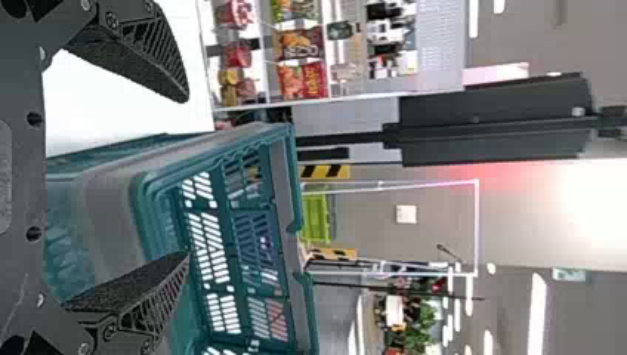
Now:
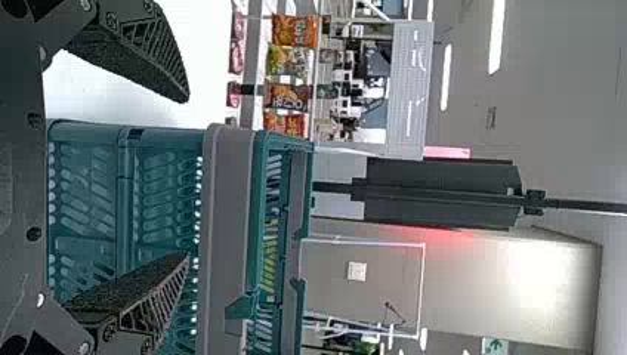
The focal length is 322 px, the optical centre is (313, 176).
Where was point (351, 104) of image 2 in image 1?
[390, 27]
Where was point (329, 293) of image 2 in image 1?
[380, 238]
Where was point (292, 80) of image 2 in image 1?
[302, 24]
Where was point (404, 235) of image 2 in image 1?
[454, 172]
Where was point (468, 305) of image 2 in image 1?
[532, 238]
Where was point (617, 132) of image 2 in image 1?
out of view
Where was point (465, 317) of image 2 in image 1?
[530, 250]
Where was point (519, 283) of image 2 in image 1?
[596, 209]
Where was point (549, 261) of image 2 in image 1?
out of view
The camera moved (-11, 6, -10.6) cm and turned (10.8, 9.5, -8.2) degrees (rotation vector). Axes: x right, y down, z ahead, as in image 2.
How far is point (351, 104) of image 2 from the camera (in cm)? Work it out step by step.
Match in image 1: (390, 27)
Lens distortion: small
Corrected for the turn = (390, 27) rotated by (-10.8, -9.5, 8.2) degrees = (347, 106)
Parallax in x = 347 - 351 = -4 px, too small to triangulate
Depth ≈ 803.3 cm
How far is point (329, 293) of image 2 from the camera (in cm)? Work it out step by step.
Match in image 1: (380, 238)
Lens distortion: small
Corrected for the turn = (380, 238) rotated by (-10.8, -9.5, 8.2) degrees = (314, 308)
Parallax in x = 314 - 329 = -15 px
Pixels from centre = 314 - 313 = 1 px
Depth = (focal length * move right - pixels from centre * move ahead) / parallax = (322 * (-11) - 1 * (-10.6)) / (-15) = (-3542 - (-10.6)) / (-15) = -3531.4 / (-15) = 235.4 cm
